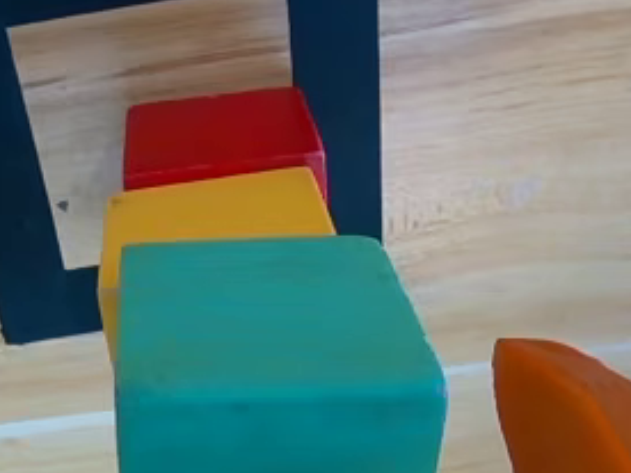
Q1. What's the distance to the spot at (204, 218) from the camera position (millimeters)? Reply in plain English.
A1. Looks like 161 mm.

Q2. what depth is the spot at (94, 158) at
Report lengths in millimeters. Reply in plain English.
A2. That's 214 mm.

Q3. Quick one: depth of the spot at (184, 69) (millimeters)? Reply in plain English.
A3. I'd say 208 mm.

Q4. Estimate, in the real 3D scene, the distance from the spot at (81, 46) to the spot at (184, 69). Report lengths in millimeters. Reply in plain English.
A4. ~24 mm

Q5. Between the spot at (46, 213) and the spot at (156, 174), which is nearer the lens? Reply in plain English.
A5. The spot at (156, 174) is nearer.

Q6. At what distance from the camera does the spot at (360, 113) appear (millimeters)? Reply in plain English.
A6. I'd estimate 220 mm.

